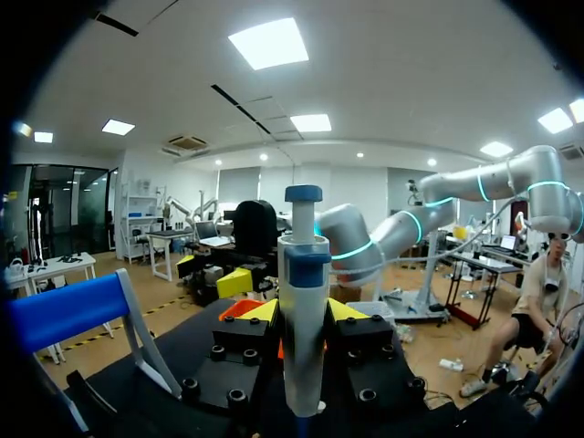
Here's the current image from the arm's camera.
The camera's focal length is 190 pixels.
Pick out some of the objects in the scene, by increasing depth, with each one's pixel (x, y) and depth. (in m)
1. black office chair: [255, 232]; 0.293 m
2. laptop: [206, 232]; 2.201 m
3. white table: [167, 235]; 2.485 m
4. black office chair: [139, 237]; 3.082 m

